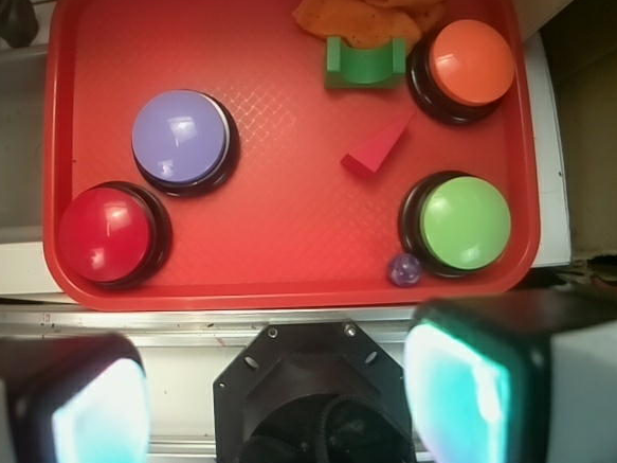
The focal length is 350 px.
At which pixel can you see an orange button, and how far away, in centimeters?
(473, 64), 26.9 centimeters

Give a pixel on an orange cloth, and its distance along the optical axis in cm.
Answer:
[371, 2], 28.1 cm

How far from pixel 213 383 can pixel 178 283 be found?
0.086 metres

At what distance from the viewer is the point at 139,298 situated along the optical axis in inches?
10.54

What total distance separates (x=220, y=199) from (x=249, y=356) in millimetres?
127

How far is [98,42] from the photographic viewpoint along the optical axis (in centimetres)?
28.4

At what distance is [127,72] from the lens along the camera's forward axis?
0.935 ft

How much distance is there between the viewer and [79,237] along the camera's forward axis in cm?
24.7

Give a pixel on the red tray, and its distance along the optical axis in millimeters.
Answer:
[277,257], 288 millimeters

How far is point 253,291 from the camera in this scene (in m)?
0.282

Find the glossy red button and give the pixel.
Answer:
(110,235)

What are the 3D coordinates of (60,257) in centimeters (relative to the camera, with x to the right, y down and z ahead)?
(-20.4, 2.2, 26.7)

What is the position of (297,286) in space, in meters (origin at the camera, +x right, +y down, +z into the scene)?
(-0.008, 0.045, 0.285)

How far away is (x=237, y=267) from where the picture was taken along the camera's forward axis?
28.5 cm

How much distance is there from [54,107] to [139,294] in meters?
0.175

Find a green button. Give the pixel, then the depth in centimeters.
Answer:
[464,221], 26.4 centimeters

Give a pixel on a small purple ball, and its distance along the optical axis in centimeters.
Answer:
(404, 268), 27.5 centimeters

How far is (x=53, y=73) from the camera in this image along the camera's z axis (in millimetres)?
272

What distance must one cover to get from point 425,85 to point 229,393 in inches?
11.26

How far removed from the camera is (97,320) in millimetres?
276
